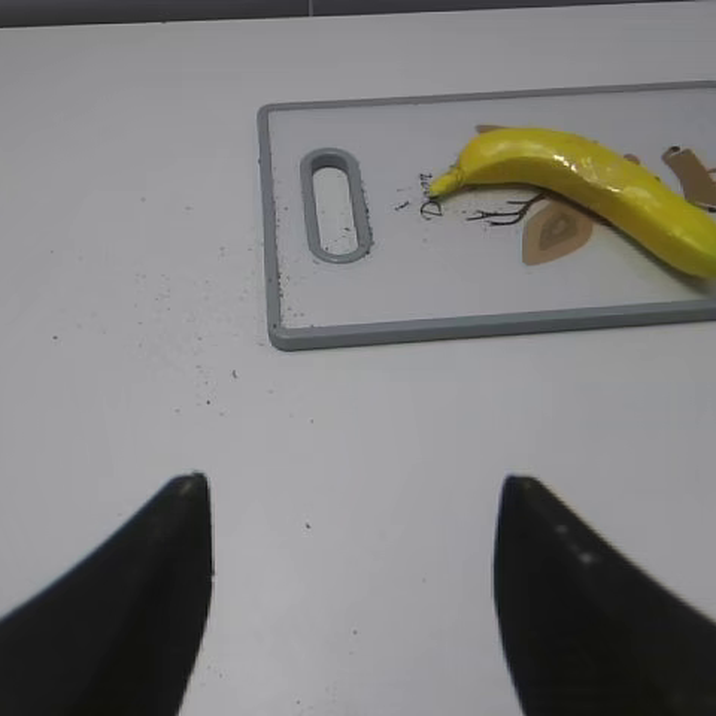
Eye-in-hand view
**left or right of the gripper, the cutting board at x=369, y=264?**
right

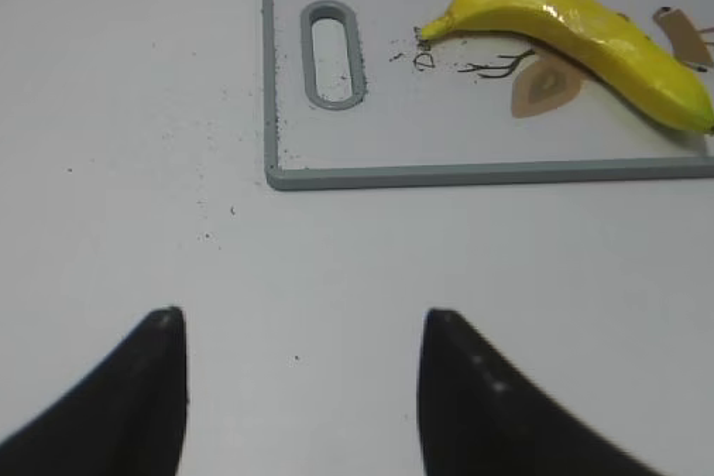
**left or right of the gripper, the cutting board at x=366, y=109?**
right

